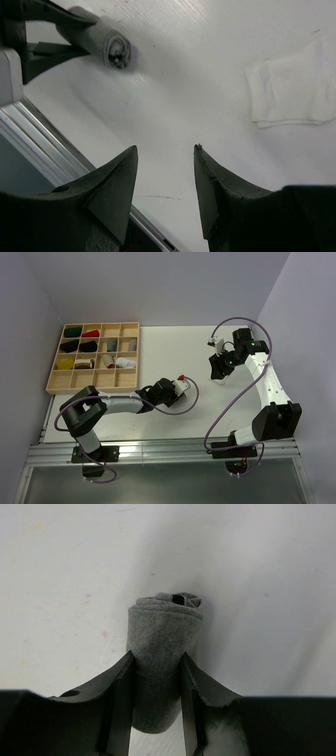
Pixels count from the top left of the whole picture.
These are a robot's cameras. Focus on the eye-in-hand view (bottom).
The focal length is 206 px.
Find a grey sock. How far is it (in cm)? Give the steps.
Pixel: (165, 635)
Edge pixels: (160, 732), (167, 594)
Size in the image = sqrt((167 - 160)^2 + (732 - 594)^2) = 138 px
True size: about 9.1 cm
Distance = focal length * true size / size in the image = 206 * 9.1 / 138 = 13.6 cm
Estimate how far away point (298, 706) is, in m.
0.03
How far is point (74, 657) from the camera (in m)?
0.20
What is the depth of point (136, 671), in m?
0.13
